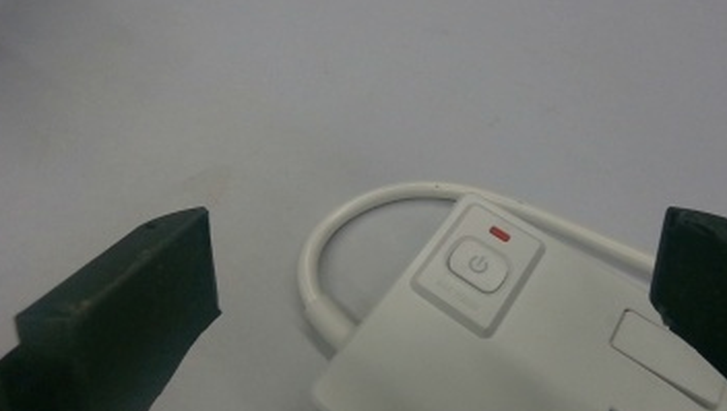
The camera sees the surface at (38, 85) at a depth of 24.2 centimetres.
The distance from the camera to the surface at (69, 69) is 24.7 centimetres.
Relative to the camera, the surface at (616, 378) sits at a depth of 12.1 centimetres.
